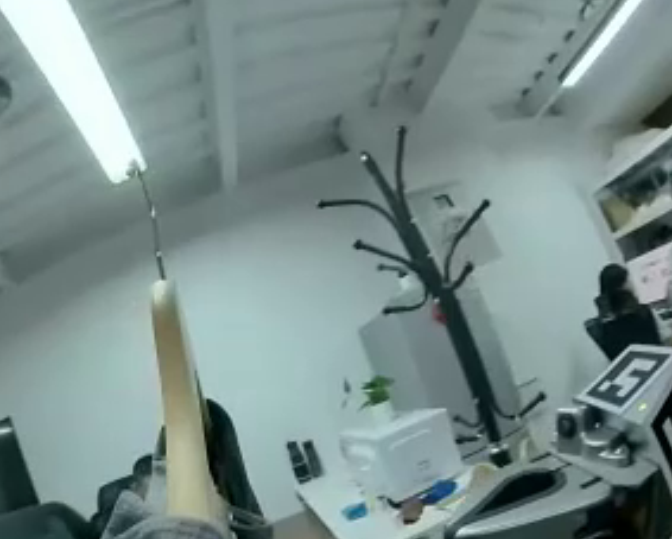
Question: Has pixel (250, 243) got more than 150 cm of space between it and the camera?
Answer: Yep

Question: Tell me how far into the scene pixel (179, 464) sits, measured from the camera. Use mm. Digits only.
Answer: 86

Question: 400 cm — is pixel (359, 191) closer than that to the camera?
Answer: Yep

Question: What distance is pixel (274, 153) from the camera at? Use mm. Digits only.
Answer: 2599

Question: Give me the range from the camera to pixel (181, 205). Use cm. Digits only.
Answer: 229.2

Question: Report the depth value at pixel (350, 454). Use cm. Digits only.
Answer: 138.5

